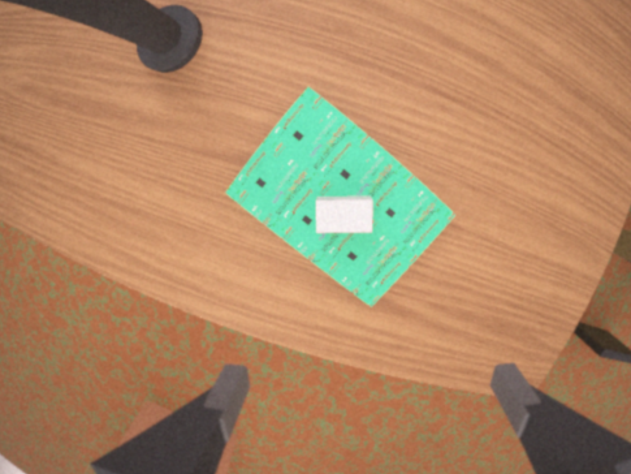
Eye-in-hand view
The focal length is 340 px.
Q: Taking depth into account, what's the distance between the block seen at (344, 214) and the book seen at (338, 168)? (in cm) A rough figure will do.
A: 6 cm
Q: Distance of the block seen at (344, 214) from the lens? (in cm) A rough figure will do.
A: 37 cm
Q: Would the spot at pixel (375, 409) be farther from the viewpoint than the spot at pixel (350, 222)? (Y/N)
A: Y
